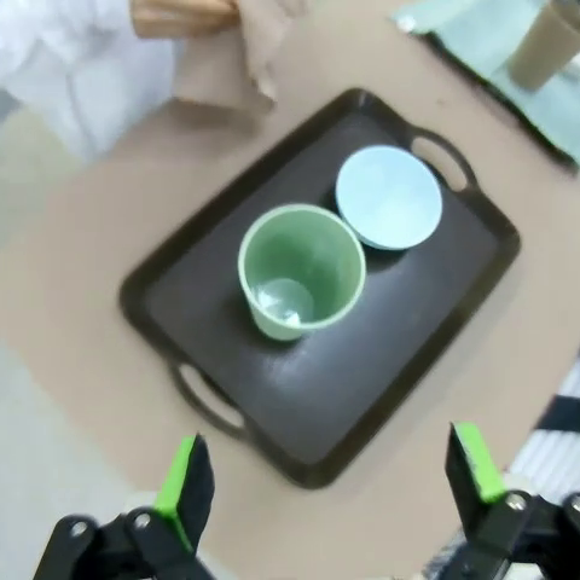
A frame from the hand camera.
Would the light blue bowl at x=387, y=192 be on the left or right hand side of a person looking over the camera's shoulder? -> Right.
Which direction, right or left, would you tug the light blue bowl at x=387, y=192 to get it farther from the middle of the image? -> Right.
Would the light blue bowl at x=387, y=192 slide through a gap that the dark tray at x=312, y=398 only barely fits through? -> Yes.
